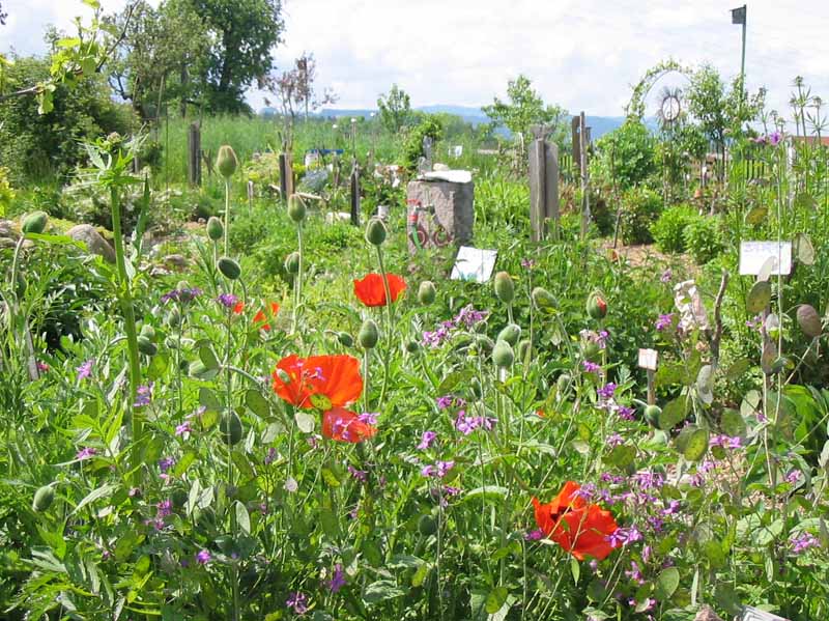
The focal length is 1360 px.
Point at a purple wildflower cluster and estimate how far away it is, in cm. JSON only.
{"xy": [453, 326], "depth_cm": 252.3}
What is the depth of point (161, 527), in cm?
209.4
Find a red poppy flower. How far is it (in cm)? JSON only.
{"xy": [318, 380], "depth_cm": 210.0}
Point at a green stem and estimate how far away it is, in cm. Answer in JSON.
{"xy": [129, 323], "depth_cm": 208.7}
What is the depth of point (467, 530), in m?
2.217
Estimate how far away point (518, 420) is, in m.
2.285
